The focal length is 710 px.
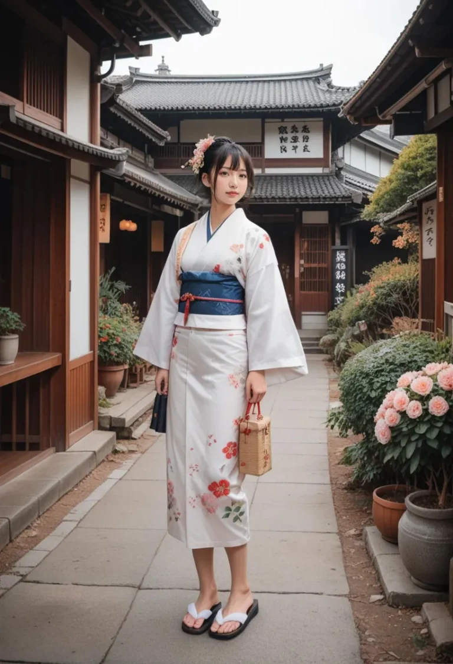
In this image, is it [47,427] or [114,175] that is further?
[114,175]

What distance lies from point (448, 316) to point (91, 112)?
4.08m

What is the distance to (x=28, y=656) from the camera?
122 inches

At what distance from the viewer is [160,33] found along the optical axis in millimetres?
7547

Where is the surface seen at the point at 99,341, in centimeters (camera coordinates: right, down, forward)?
(-153, 11, 850)

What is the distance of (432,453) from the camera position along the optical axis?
396 centimetres

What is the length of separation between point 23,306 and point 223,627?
4003 millimetres

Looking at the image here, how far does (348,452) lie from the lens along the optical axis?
216 inches

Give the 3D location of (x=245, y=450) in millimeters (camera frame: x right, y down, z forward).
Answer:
(86, 547, 3281)

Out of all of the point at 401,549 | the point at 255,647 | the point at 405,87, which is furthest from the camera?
the point at 405,87

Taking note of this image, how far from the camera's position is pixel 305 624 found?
3.42 meters

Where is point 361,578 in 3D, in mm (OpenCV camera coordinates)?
(781, 1418, 4078)

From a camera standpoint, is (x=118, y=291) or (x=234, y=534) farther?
(x=118, y=291)

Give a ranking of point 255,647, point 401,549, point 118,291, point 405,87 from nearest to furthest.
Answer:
point 255,647
point 401,549
point 405,87
point 118,291

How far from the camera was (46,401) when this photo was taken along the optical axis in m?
6.46

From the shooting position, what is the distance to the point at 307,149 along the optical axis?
2100 cm

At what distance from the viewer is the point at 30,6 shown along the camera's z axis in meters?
5.80

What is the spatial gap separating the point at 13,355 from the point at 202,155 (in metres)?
2.95

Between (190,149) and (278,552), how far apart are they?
17670 millimetres

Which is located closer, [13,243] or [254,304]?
[254,304]

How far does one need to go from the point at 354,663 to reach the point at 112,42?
6.44 metres

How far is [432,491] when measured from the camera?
4.04 m

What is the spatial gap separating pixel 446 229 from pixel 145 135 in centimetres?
1087
